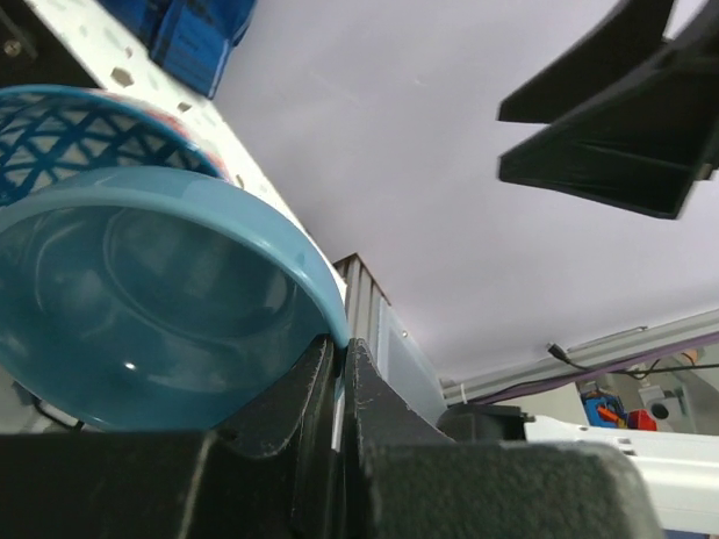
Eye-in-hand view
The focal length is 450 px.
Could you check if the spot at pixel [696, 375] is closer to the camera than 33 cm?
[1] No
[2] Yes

[1] No

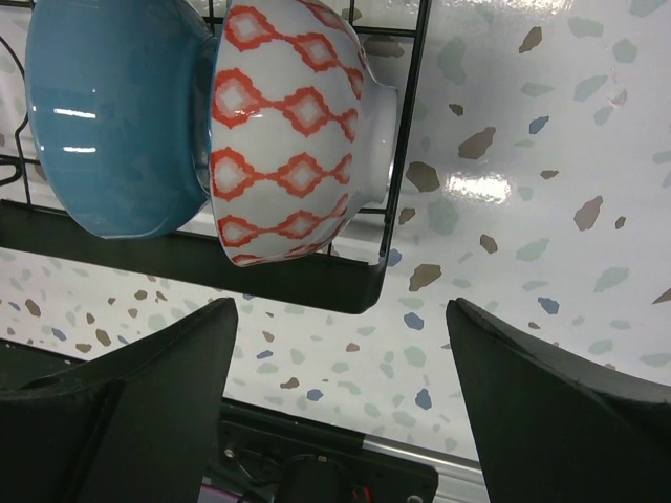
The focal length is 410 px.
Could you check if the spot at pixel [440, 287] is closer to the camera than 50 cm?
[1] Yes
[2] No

[1] Yes

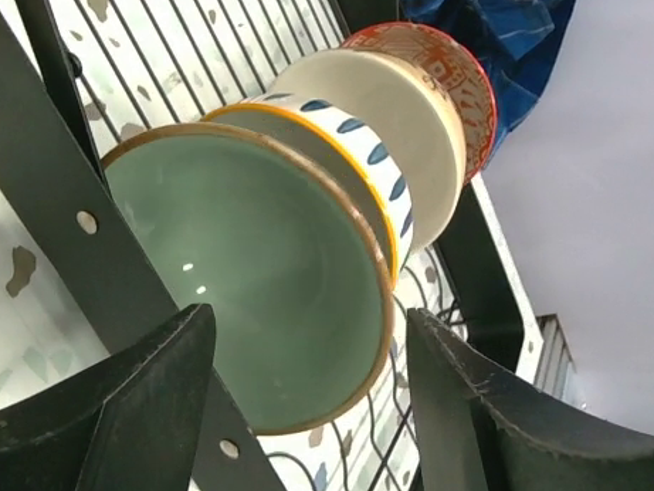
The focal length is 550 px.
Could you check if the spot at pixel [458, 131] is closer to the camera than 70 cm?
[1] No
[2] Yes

[2] Yes

